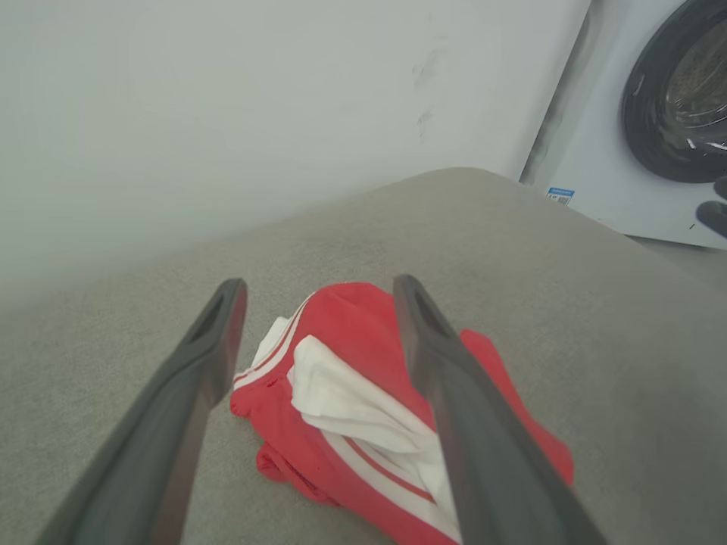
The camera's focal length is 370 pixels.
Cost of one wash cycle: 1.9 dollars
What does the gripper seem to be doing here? It seems to be reaching down to pick up a piece of clothing.
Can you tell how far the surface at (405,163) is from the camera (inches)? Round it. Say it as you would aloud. Thirty-one inches.
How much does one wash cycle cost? 1.9 dollars
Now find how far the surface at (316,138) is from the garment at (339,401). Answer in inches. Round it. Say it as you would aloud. Twenty inches.
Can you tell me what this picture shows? A crumpled red and white garment lies on a grey surface between two dark gripper fingers, with a pale wall and a white front-loading washing machine behind it.
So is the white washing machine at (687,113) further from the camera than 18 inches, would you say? Yes.
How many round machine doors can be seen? There is one round door, at the upper right.
